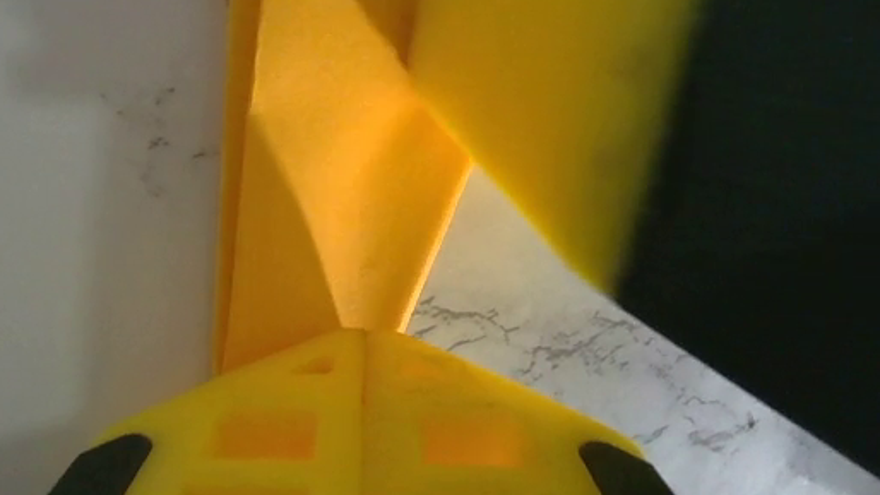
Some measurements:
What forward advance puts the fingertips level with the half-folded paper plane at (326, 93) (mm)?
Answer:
9 millimeters.
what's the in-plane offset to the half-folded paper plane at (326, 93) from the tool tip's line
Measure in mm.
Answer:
Left by 5 millimeters and up by 38 millimeters.
